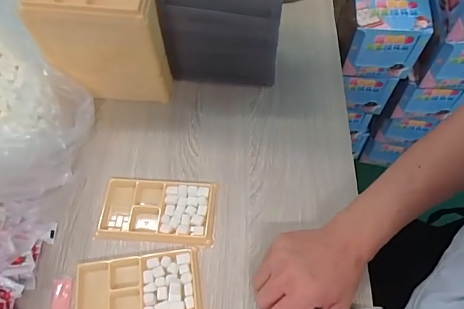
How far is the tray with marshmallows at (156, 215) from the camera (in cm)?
44.8
